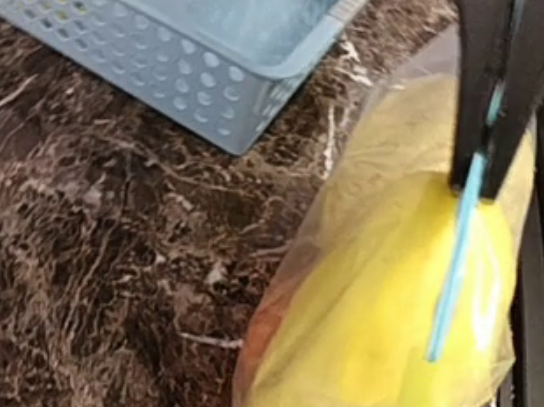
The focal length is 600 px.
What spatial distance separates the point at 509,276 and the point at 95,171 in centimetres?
25.0

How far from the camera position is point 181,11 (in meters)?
0.408

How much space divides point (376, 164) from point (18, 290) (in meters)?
0.198

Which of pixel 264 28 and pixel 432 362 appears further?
pixel 264 28

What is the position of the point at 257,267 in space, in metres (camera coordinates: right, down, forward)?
(-0.008, 0.035, 0.325)

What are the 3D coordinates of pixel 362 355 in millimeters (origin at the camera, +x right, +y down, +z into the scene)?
(21, 36, 139)

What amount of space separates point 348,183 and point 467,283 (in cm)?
6.5

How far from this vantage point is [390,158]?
18.6 cm

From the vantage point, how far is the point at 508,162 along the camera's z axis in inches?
5.08

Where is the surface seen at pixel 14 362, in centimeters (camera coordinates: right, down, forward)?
(-12.5, 7.7, 26.8)

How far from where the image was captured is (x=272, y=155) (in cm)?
36.6

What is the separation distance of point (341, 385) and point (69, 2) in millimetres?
273

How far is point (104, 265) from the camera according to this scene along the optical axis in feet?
0.999

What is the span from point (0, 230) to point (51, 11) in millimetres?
134

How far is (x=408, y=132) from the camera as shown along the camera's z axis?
0.628 feet

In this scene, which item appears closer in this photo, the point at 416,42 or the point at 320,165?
the point at 320,165

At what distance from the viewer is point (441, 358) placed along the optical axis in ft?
0.430

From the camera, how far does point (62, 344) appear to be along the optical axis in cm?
27.9

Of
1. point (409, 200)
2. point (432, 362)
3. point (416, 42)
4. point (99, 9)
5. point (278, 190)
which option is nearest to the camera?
point (432, 362)

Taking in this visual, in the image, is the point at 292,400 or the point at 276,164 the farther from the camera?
the point at 276,164

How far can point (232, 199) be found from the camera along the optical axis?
1.127ft

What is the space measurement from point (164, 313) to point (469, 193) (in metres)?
0.204

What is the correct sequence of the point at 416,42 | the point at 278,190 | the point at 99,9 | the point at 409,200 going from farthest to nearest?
1. the point at 416,42
2. the point at 278,190
3. the point at 99,9
4. the point at 409,200
